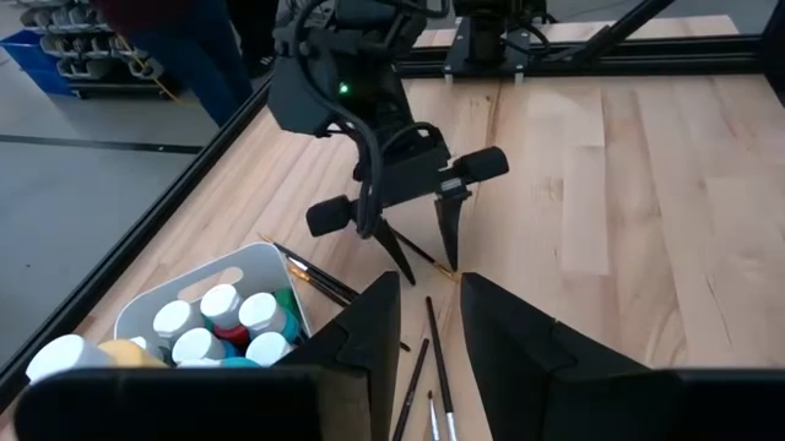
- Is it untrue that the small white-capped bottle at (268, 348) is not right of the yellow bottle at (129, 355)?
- yes
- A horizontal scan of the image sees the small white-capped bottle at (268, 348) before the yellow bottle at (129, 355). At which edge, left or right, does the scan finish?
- left
